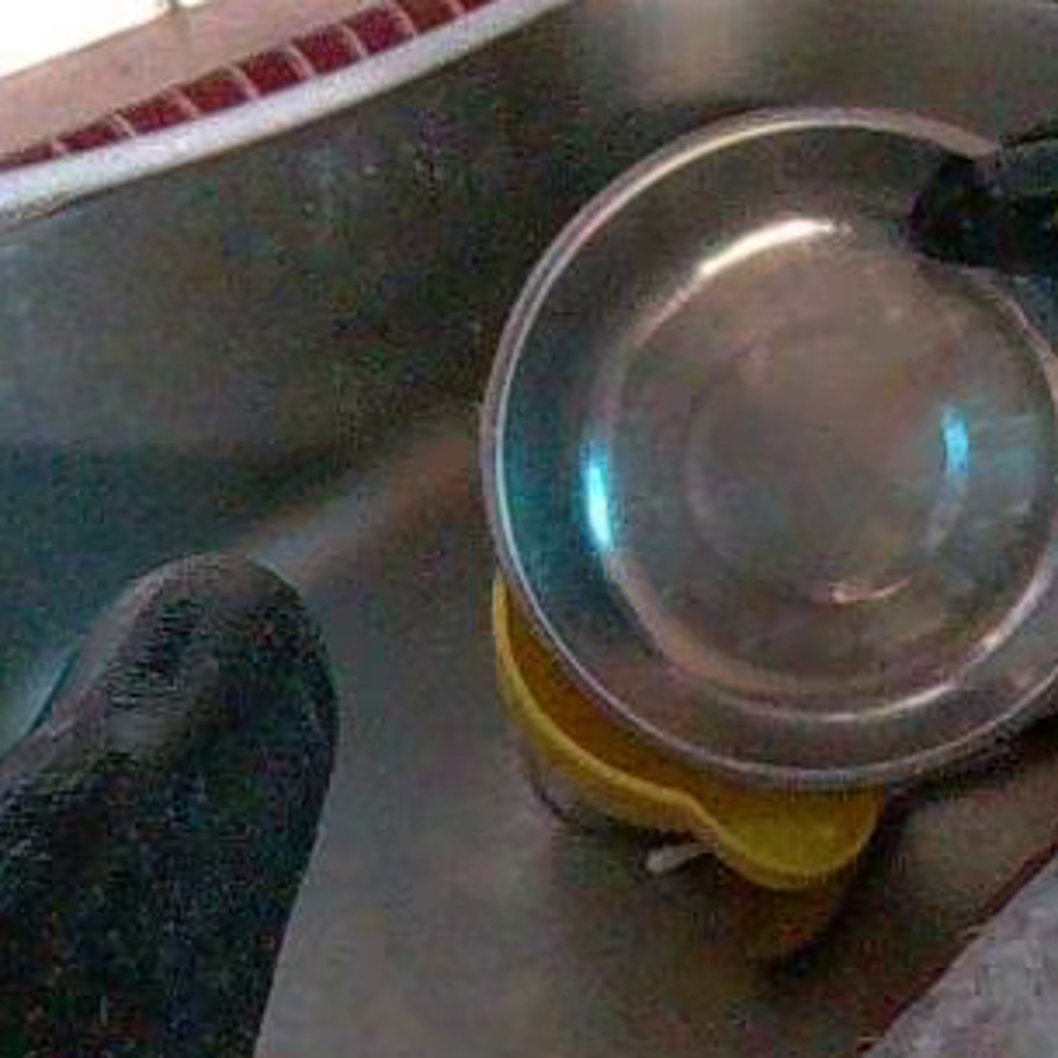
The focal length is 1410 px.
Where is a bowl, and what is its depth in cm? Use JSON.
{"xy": [827, 483], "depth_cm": 36.2}
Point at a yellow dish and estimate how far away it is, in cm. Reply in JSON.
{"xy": [789, 841], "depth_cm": 35.1}
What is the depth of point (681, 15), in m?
0.48
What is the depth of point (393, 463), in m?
0.49
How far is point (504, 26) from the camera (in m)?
0.44
